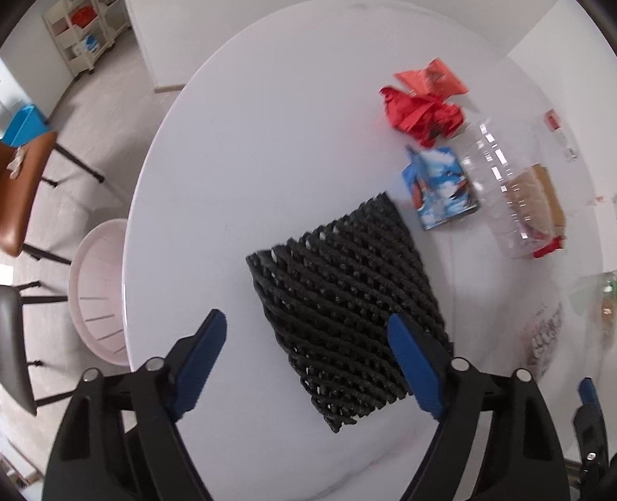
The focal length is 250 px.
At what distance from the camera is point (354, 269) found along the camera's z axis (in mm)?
133

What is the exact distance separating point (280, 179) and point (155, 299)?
0.11 m

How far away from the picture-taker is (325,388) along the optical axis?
121 mm

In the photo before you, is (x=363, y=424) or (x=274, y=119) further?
(x=274, y=119)

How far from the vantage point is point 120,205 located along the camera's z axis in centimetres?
83.2

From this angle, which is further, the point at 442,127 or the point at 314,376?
the point at 442,127

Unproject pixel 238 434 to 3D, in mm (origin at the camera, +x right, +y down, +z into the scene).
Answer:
(-45, 118, 121)

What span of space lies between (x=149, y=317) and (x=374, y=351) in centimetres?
13.7

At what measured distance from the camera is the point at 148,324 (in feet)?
0.41

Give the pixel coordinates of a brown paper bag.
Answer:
(539, 192)

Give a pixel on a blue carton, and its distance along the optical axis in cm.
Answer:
(443, 189), 13.9 cm

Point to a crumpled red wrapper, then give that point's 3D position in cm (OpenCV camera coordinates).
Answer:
(423,113), at (8.5, -10.2, 14.7)

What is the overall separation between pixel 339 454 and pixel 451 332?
12.3 centimetres

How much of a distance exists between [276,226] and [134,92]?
155.4cm

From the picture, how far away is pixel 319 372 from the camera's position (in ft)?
0.40

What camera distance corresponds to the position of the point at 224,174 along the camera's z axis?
152 mm

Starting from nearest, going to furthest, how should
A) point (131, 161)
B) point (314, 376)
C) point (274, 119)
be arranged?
point (314, 376), point (274, 119), point (131, 161)

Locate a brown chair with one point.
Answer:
(14, 192)

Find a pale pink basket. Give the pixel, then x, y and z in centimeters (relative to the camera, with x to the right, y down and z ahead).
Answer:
(99,289), at (-44.9, 8.2, 38.2)

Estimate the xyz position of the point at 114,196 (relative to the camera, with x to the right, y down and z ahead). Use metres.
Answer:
(-0.865, -0.246, 0.832)

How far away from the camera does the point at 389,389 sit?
127 mm

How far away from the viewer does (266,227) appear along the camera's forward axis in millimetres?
150

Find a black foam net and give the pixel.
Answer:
[343, 305]
